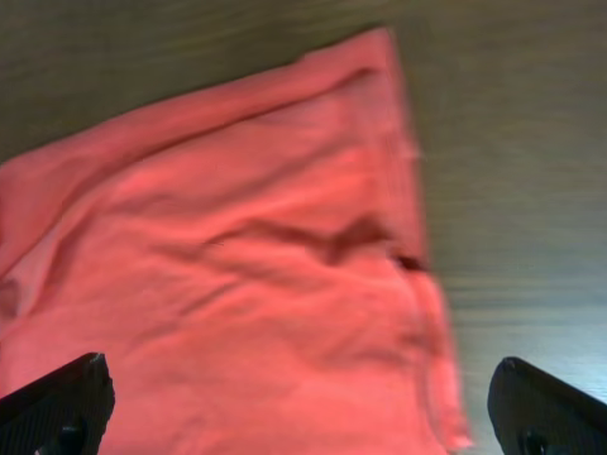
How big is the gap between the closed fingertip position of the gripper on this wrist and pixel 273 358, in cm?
17.1

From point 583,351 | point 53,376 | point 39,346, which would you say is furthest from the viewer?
point 39,346

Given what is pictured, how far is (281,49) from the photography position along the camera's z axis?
23.7cm

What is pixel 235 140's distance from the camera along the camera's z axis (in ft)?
0.818

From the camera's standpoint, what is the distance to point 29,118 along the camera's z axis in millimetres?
292

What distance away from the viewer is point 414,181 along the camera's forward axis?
0.735 ft

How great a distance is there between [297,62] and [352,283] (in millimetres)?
132

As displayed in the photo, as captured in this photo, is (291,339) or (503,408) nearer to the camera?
(503,408)

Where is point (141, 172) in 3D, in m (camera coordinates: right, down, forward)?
(-0.107, -0.036, 0.270)

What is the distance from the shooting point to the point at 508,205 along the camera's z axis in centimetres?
21.3

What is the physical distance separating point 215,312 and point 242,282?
29 millimetres

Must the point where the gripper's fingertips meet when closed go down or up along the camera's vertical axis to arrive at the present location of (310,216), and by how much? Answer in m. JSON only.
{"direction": "up", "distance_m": 0.041}

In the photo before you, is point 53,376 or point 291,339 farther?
point 291,339

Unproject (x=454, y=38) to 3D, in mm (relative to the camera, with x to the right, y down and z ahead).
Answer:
(78, -98, 212)

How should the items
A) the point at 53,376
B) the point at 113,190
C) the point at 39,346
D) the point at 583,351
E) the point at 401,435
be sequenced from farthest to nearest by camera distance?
the point at 39,346 → the point at 113,190 → the point at 401,435 → the point at 583,351 → the point at 53,376

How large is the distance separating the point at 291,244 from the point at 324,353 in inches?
2.71

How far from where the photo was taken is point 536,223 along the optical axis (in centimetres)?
21.0

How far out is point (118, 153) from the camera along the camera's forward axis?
0.273 m

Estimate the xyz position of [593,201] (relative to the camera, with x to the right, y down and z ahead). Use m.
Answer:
(0.144, -0.013, 0.202)

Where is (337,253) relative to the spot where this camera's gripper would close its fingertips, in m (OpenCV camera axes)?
(0.020, -0.019, 0.145)

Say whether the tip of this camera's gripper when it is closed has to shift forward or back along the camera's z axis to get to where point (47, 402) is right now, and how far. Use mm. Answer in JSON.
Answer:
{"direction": "back", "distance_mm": 24}

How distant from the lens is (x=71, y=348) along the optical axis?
0.301 meters

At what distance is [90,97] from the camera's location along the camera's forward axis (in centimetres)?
27.6

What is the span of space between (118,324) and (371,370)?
0.582ft

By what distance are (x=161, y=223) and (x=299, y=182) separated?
0.098 m

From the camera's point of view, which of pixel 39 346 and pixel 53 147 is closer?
pixel 53 147

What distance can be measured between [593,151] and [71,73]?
1.047 ft
